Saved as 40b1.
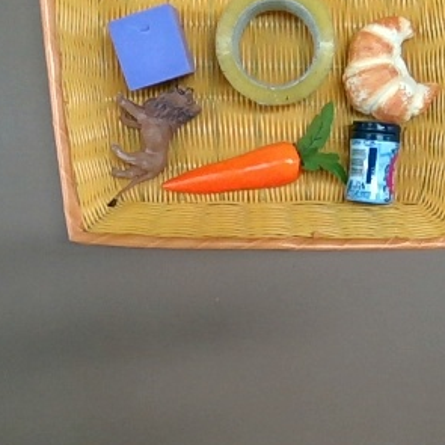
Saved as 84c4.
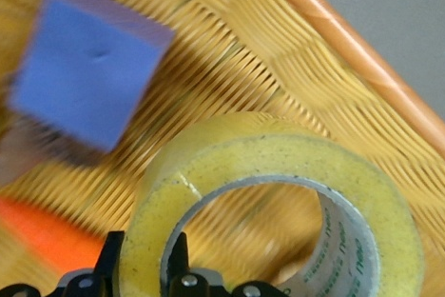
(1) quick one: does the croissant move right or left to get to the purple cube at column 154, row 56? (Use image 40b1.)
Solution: Left.
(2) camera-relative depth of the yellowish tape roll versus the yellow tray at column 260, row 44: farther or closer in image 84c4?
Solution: Closer.
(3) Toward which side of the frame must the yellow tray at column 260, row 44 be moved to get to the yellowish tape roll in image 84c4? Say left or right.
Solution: Right.
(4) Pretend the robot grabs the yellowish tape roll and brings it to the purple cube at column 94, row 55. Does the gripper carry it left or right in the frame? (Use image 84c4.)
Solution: Left.
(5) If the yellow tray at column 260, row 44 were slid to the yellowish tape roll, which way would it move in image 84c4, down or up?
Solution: Down.
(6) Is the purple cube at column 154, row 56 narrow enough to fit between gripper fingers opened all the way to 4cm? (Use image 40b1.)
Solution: No.
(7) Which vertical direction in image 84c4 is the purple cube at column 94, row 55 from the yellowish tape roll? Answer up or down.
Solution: Up.
